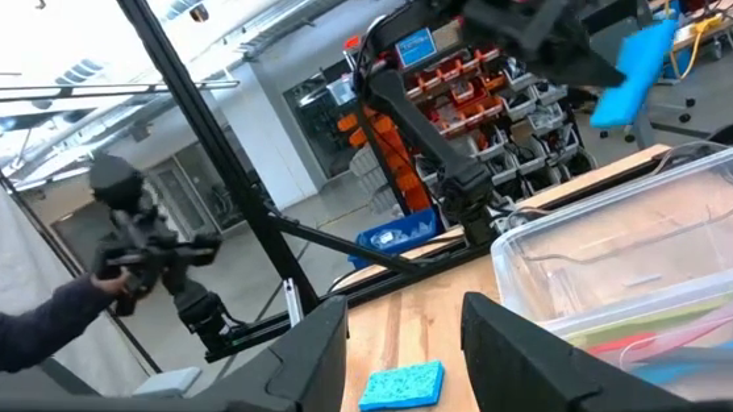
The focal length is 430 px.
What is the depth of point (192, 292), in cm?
88.5
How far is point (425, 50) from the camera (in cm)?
210.0
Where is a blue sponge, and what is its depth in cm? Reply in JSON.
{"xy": [403, 387], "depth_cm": 52.3}
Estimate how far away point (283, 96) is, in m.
5.295
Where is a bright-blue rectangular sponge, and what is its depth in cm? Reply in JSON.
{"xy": [645, 46], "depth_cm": 44.3}
